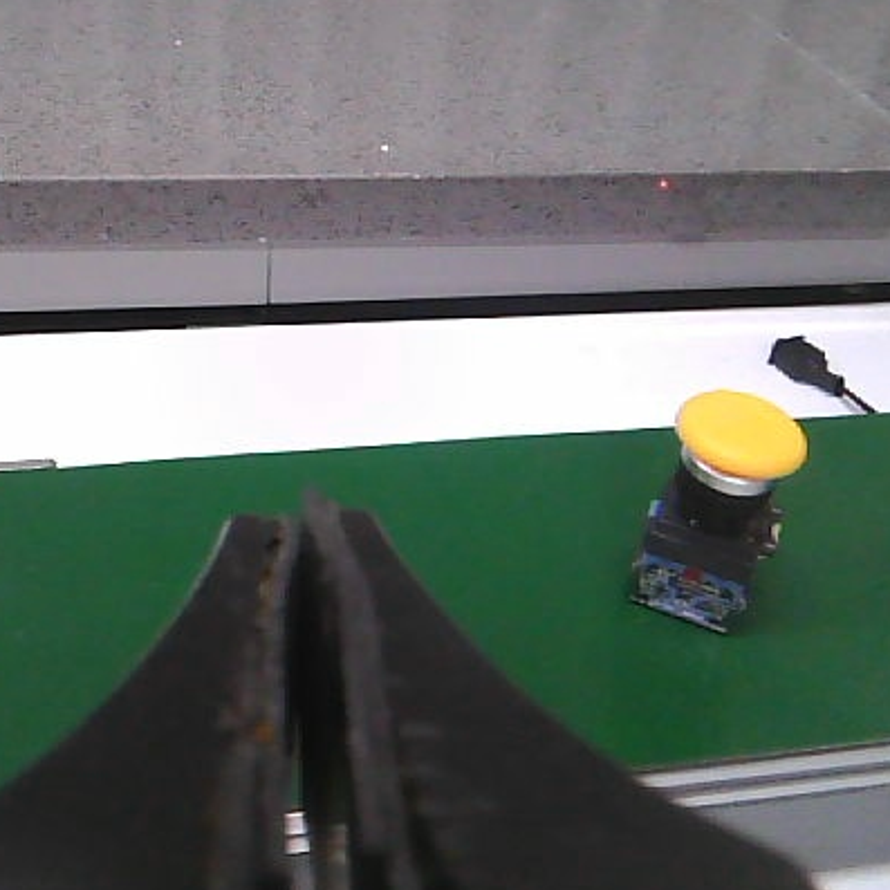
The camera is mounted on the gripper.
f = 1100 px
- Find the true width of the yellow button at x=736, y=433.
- 37 mm
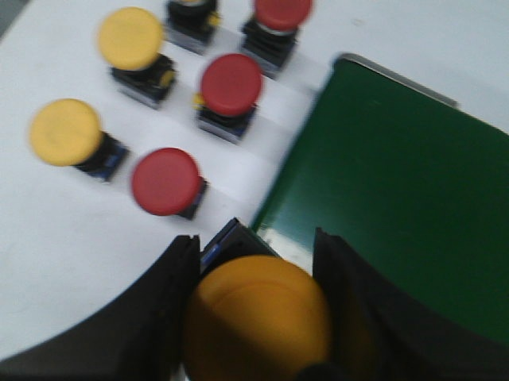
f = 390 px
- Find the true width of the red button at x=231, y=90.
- 34 mm
